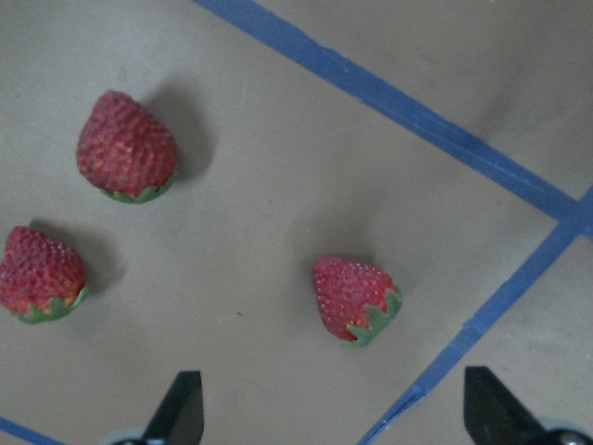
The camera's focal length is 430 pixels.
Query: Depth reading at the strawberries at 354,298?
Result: 6.3 inches.
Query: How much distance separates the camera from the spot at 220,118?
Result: 6.2 inches.
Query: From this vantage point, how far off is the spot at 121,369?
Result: 8.1 inches.
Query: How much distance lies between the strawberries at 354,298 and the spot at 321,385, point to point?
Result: 2.6 inches.
